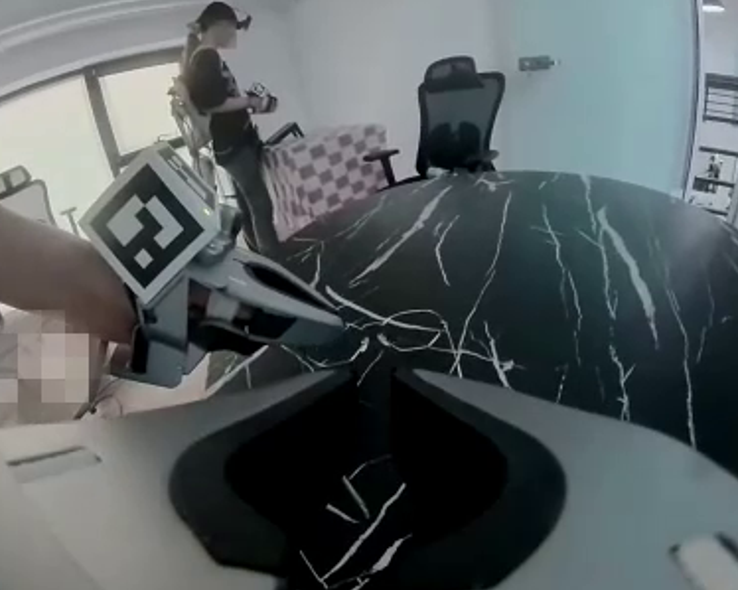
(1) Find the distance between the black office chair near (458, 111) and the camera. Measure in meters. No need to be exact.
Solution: Close to 1.36 m.
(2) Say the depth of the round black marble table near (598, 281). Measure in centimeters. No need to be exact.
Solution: Around 29 cm.
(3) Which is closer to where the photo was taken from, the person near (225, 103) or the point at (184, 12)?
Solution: Should be the person near (225, 103).
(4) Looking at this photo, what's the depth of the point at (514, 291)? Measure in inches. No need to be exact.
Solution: I'd say 13 in.
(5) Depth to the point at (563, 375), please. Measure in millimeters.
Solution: About 224 mm.
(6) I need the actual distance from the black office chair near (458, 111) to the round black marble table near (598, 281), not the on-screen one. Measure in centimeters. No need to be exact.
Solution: ~146 cm
